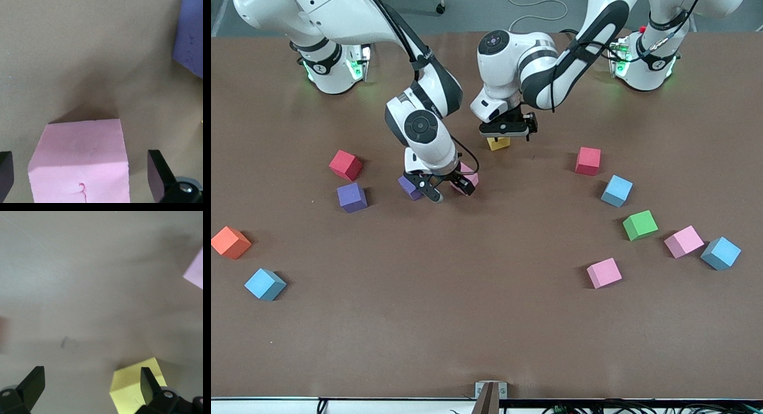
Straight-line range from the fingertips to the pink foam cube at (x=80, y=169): 2.3 cm.
